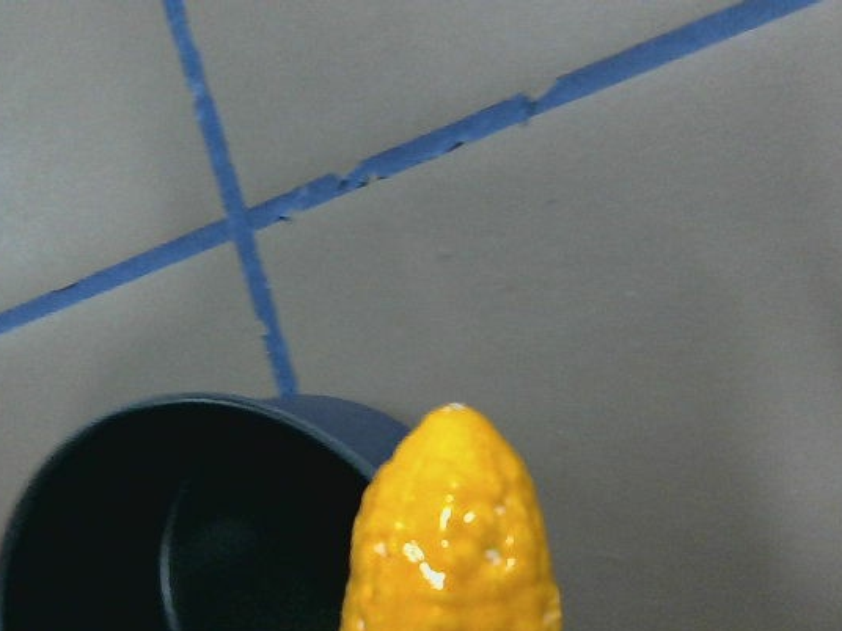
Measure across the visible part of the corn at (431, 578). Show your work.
Physical size ~ 3.5 cm
Opposite edges: (351, 578), (553, 578)
Size in the image = 553 - 351 = 202 px
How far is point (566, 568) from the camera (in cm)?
27.1
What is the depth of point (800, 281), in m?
0.241
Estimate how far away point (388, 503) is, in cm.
12.5
